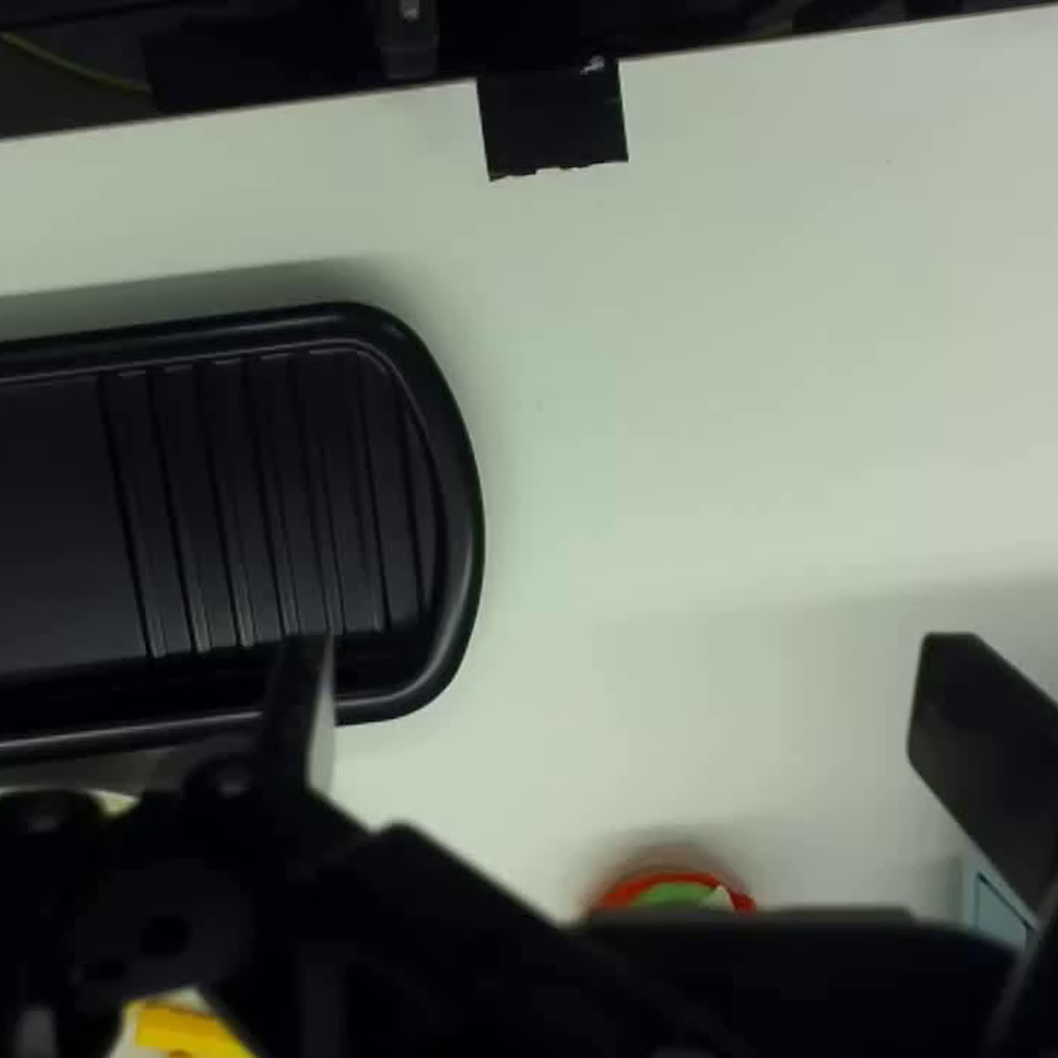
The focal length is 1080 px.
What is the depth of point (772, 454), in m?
0.411
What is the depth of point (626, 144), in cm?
38.3
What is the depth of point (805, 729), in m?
0.438
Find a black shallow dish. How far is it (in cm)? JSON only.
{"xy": [68, 512], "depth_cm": 40.6}
